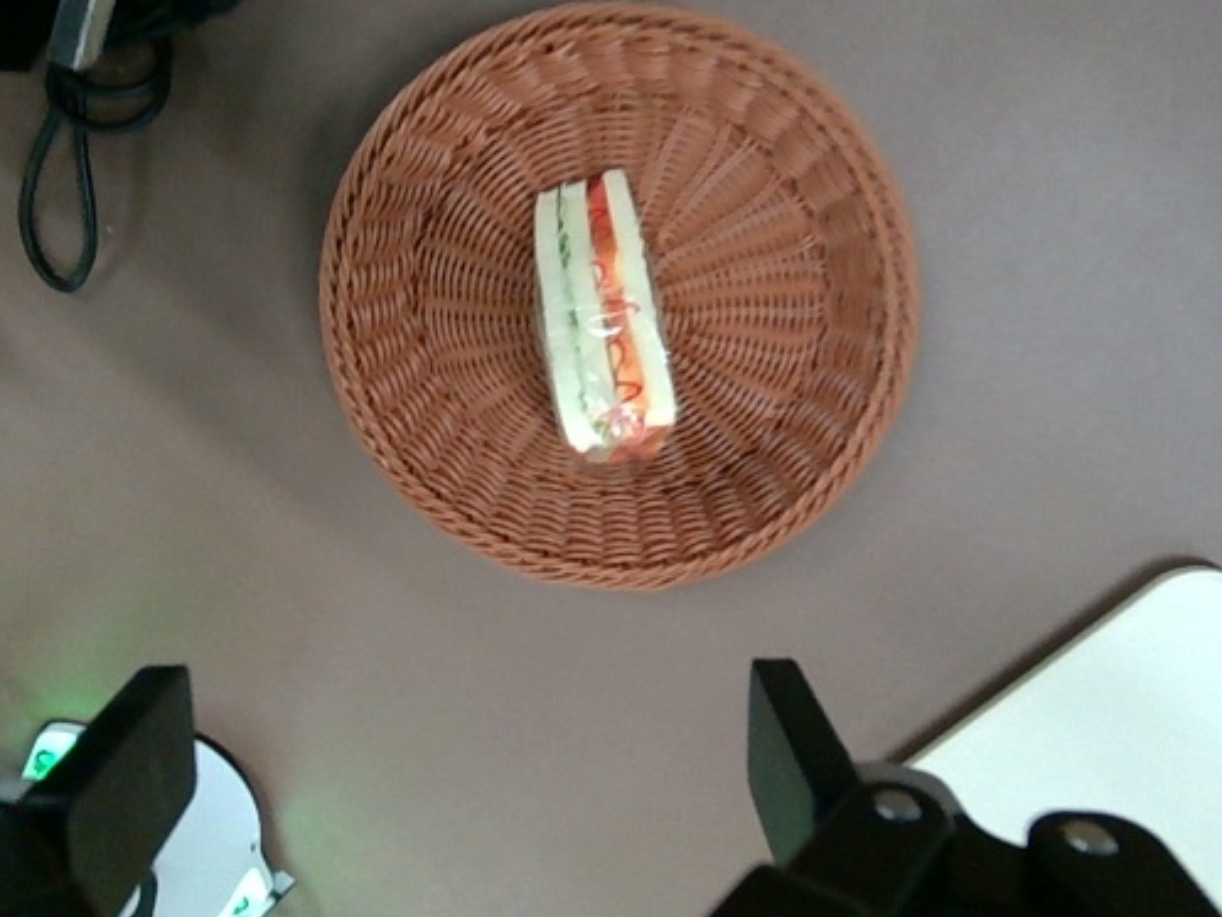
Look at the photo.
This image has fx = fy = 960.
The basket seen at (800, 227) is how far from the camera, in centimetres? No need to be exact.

49 cm

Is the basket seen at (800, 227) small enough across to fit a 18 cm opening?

No

